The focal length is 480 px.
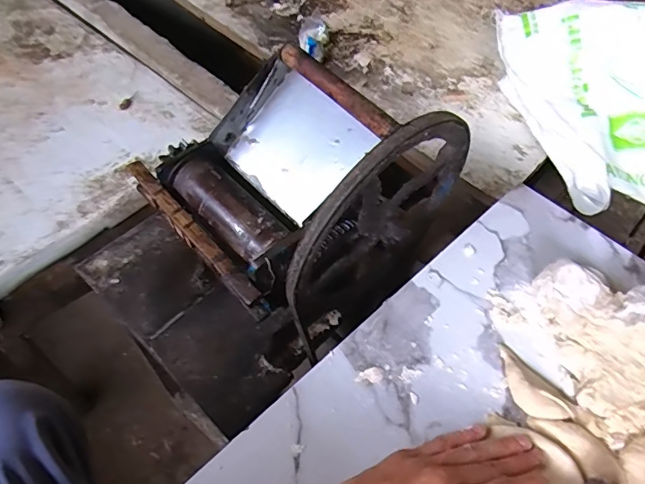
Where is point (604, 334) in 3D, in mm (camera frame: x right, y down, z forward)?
(243, 80, 413)

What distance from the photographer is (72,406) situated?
112.7 centimetres

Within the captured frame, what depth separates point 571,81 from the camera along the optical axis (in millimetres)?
873

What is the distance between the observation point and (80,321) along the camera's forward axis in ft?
4.078

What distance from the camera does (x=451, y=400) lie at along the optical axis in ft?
1.326

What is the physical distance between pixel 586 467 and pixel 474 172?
1.872 ft

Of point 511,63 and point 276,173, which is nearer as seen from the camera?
point 276,173

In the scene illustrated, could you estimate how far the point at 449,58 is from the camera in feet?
3.488

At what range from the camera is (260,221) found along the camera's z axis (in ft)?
1.595

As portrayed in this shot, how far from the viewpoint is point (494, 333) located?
0.442 meters

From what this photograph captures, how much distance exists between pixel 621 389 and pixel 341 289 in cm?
34.2

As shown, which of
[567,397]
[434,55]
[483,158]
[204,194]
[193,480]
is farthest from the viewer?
[434,55]

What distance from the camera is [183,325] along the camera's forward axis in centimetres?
67.0

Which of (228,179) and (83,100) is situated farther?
(83,100)

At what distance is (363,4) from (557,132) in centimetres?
61.2

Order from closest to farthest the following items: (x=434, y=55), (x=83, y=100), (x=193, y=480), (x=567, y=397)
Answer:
1. (x=193, y=480)
2. (x=567, y=397)
3. (x=83, y=100)
4. (x=434, y=55)

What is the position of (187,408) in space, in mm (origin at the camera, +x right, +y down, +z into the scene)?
(-294, 363, 1042)

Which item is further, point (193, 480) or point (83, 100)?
point (83, 100)

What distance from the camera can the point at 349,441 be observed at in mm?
381

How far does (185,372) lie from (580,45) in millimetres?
873

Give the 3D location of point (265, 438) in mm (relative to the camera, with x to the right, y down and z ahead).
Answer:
(-45, 155, 377)

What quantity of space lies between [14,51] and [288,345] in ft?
2.936

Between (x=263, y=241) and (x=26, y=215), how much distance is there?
0.522 m
